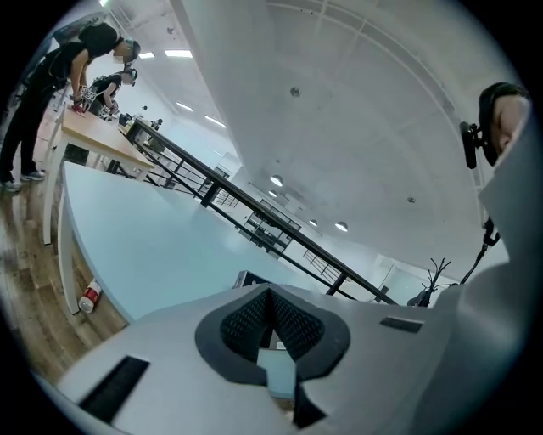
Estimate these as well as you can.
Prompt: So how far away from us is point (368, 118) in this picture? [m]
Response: 1.74

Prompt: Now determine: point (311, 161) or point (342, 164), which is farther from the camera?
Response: point (311, 161)

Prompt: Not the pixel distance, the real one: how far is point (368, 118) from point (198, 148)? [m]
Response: 6.16

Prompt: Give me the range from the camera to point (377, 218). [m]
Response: 3.83

